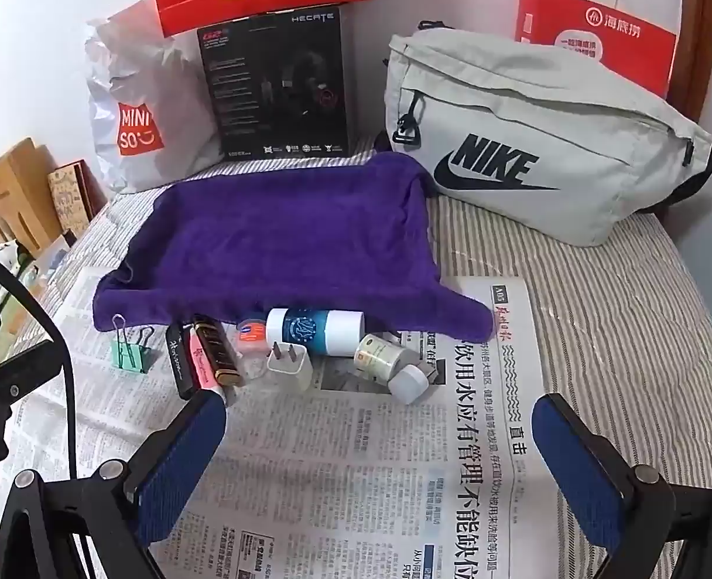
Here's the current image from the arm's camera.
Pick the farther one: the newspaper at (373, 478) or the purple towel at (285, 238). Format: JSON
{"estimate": "purple towel"}
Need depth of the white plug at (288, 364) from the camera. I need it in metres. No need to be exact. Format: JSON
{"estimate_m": 0.26}
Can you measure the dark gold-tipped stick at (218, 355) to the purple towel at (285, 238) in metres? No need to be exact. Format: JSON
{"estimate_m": 0.16}
